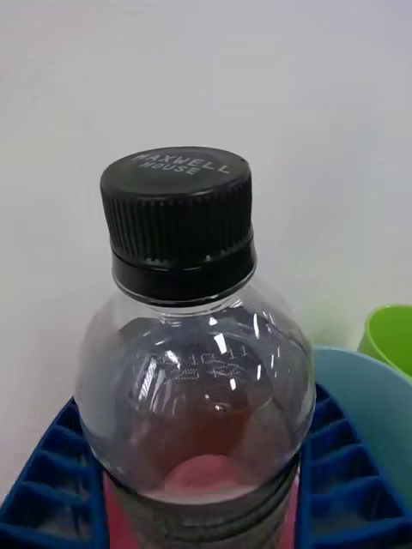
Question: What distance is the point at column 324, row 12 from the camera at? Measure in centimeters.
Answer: 26.3 centimetres

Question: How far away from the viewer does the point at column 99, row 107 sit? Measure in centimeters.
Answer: 22.0 centimetres

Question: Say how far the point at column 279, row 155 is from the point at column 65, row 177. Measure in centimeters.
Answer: 17.9 centimetres

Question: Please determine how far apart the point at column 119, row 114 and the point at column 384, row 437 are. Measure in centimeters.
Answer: 39.5 centimetres

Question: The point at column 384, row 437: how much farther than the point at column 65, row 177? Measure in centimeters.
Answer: 13.1 centimetres

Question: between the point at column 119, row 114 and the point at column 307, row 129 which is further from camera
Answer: the point at column 307, row 129

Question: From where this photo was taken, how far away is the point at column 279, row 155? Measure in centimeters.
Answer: 29.6 centimetres

